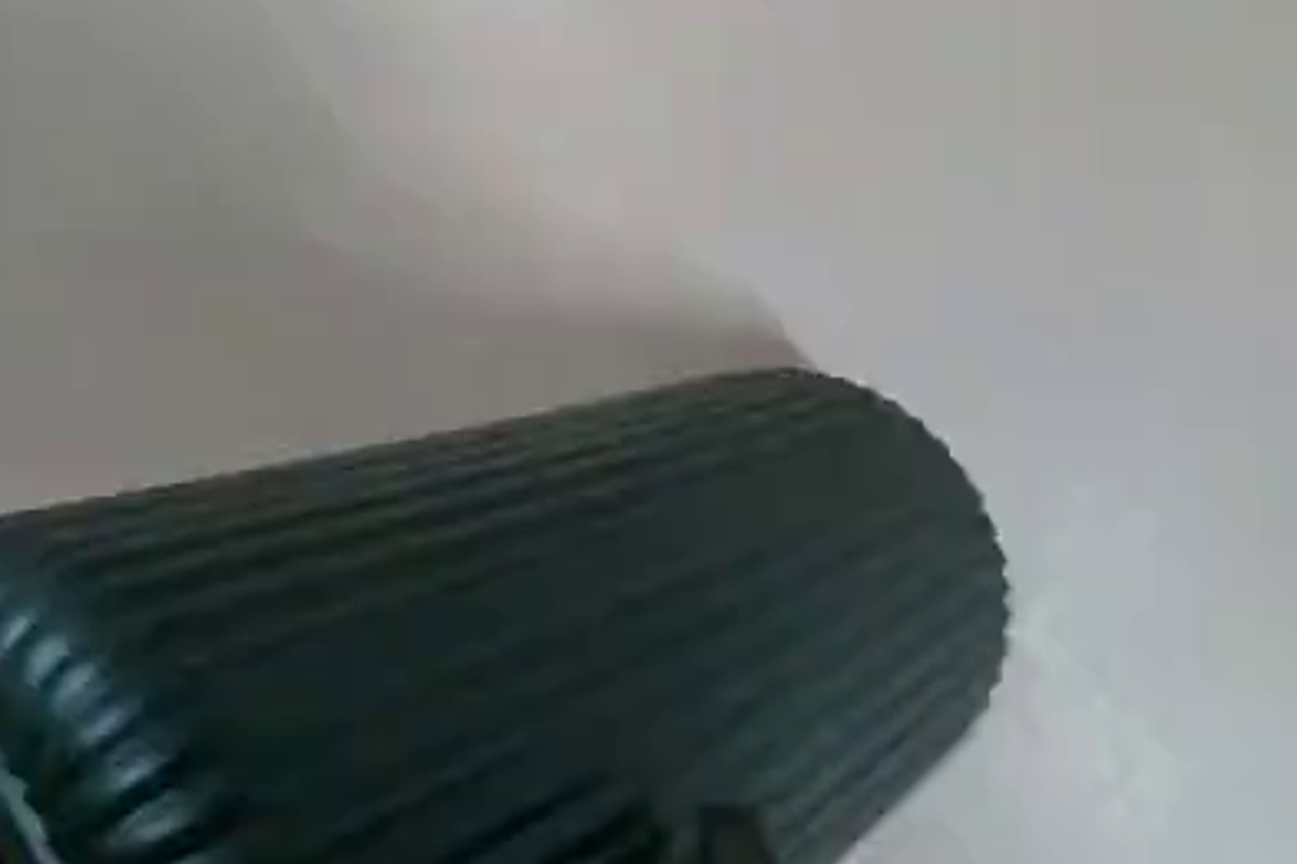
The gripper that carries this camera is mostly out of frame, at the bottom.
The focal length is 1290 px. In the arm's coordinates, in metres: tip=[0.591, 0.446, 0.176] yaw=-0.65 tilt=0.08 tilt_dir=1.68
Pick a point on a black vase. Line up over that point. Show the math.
Black vase: pixel (514, 723)
Going straight down, the gripper lands at: (447, 845)
Gap right in the image ≈ 0.009 m
Gap up in the image ≈ 0.022 m
Image right, in the arm's axes = (cos(yaw), sin(yaw)) = (cos(-0.65), sin(-0.65)) = (0.796, -0.605)
Image up, in the arm's axes = (-sin(yaw), cos(yaw)) = (0.605, 0.796)
Move = gap right × image right + gap up × image up = 0.009 × (0.796, -0.605) + 0.022 × (0.605, 0.796) = (0.020, 0.012) m
Target = tip + move = (0.591, 0.446) + (0.020, 0.012) = (0.611, 0.458) m
Length of the move = √(0.020² + 0.012²) = 0.023 m
Already lined up (within 0.02 m)? 0.023 ≥ 0.02, so no
